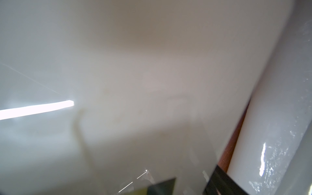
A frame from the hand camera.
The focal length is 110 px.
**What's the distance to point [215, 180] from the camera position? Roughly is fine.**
Looks like 7 centimetres.

